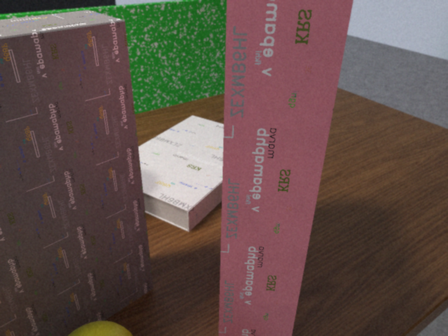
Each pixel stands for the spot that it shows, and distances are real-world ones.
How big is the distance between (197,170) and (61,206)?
274mm

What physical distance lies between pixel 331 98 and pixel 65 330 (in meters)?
0.303

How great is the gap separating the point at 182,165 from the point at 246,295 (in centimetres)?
31.4

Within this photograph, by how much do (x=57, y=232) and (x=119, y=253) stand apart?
7.0cm

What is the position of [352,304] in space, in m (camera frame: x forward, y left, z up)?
(0.396, -0.132, -0.140)

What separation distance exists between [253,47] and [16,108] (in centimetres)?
15.5

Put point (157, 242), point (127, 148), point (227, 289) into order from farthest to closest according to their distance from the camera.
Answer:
1. point (157, 242)
2. point (127, 148)
3. point (227, 289)

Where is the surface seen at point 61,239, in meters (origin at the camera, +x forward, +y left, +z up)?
(0.301, 0.126, -0.055)

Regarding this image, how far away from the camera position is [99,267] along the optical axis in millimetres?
340

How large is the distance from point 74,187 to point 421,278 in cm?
37.5

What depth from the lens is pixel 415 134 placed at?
0.741 metres

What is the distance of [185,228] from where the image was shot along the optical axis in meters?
0.489

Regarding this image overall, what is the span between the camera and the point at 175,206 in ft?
1.578

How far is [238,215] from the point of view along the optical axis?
231mm

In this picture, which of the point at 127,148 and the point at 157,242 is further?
the point at 157,242

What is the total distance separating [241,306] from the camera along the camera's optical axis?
0.899ft

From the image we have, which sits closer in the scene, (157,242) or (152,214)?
(157,242)

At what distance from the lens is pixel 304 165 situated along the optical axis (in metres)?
0.210

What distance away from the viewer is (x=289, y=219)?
23.0 centimetres

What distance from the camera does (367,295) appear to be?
40.6 cm

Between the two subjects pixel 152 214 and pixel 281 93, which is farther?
pixel 152 214

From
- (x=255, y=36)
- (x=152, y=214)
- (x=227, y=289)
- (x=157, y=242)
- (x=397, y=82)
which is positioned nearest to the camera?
(x=255, y=36)

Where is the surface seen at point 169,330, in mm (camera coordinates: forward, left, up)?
(366, 52, -154)
